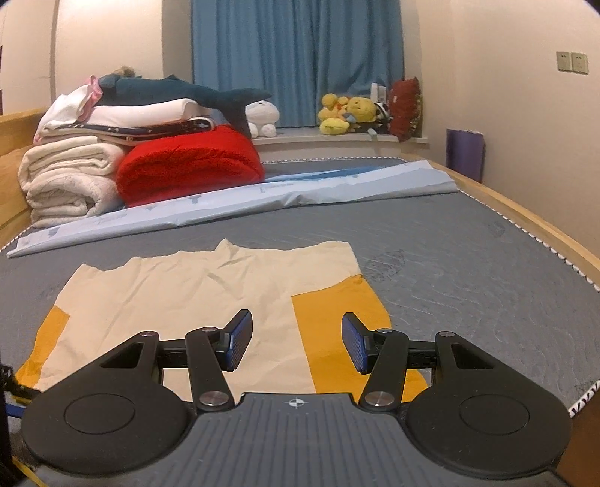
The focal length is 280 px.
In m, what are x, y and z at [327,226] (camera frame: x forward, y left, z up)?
(0.741, -0.078, 0.064)

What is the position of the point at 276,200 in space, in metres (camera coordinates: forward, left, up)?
(0.872, 0.069, 0.155)

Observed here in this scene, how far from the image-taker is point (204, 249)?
26.07 inches

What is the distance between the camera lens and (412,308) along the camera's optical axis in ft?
1.398

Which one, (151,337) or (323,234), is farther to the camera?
(323,234)

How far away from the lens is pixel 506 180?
3.618 feet

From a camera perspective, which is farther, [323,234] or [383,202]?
[383,202]

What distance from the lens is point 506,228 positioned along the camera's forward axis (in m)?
0.670

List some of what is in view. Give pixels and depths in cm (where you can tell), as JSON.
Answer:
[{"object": "cream shirt", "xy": [195, 292]}, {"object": "grey mattress", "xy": [468, 255], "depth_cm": 55.9}, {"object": "light-blue sheet", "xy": [240, 204], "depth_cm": 87.3}]

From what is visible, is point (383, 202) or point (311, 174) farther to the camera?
point (311, 174)

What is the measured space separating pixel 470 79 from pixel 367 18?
3.601ft

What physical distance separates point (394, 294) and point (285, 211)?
18.91 inches

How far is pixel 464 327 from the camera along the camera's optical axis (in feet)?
1.207

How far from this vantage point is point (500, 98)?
98.7cm

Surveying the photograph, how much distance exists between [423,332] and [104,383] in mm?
407

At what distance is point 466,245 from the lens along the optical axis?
0.599m

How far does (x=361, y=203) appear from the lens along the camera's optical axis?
880mm

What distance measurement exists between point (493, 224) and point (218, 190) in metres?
0.946
